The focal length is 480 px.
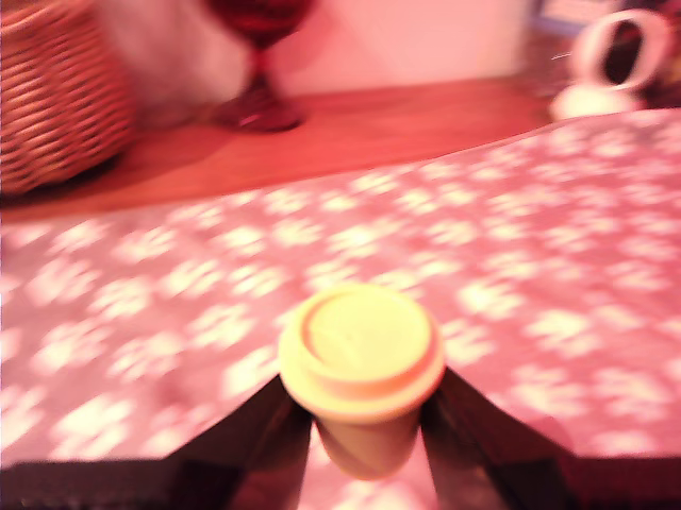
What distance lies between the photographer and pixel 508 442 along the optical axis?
0.263 feet

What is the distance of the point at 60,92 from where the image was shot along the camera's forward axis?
33.6cm

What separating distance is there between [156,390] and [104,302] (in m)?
0.079

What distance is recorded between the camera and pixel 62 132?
34.4 cm

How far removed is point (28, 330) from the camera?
263 millimetres

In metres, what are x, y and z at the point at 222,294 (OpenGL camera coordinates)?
(-0.074, -0.022, -0.295)

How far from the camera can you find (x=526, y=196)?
41.8cm

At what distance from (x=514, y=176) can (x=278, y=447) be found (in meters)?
0.409

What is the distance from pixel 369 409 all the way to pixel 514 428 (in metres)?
0.026

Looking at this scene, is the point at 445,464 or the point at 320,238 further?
the point at 320,238

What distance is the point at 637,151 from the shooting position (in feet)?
1.593

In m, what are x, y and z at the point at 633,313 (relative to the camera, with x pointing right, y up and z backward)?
(0.180, -0.034, -0.301)

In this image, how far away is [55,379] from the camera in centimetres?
23.8

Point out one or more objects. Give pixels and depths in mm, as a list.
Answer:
- coffee capsule [362, 356]: 97 mm

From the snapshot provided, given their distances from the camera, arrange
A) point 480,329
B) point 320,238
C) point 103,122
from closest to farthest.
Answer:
point 480,329, point 320,238, point 103,122

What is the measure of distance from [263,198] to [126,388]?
0.644 feet

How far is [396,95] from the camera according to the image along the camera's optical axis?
622 millimetres

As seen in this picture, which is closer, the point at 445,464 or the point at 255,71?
the point at 445,464
